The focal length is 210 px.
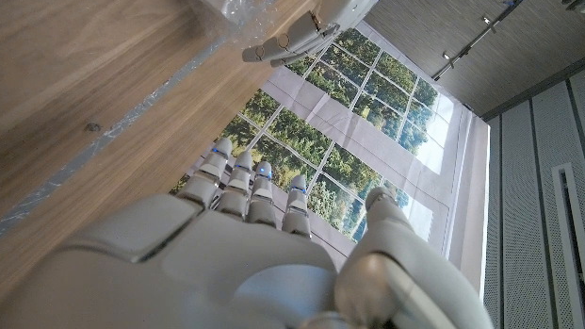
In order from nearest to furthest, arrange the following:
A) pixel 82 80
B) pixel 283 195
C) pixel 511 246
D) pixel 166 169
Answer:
pixel 82 80 → pixel 166 169 → pixel 283 195 → pixel 511 246

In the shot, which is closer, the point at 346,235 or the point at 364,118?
the point at 346,235

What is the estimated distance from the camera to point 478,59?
1628 mm

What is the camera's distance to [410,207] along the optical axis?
0.663 meters

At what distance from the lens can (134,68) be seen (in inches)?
9.11

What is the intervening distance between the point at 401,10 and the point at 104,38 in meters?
1.994

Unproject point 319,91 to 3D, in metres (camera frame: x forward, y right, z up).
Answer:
(0.747, 0.097, 0.235)

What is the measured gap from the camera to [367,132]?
0.730 meters

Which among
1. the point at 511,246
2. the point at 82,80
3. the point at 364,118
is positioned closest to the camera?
the point at 82,80

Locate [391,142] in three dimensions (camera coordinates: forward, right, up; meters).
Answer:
(0.741, 0.353, 0.071)

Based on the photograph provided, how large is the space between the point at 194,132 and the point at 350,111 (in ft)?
1.719

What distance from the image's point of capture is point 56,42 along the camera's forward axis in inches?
6.40

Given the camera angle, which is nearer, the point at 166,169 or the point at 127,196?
the point at 127,196

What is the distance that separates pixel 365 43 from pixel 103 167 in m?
0.977

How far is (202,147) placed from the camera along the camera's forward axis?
517mm

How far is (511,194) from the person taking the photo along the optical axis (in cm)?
134.9

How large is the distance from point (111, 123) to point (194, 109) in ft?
0.516

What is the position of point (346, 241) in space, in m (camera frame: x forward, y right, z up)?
(0.563, 0.148, -0.197)

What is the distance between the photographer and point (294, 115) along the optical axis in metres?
0.675

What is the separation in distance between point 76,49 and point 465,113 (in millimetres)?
1230

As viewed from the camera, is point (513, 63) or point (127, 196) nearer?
point (127, 196)

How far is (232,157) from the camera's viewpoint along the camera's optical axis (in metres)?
0.563

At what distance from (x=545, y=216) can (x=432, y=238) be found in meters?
1.092
